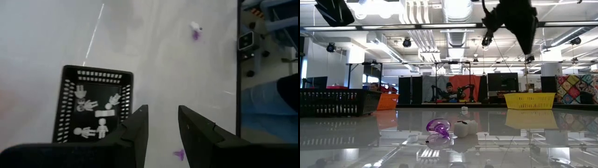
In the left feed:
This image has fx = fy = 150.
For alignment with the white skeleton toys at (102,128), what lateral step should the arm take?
9.7 cm to the left

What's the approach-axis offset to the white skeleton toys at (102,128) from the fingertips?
About 12.9 cm

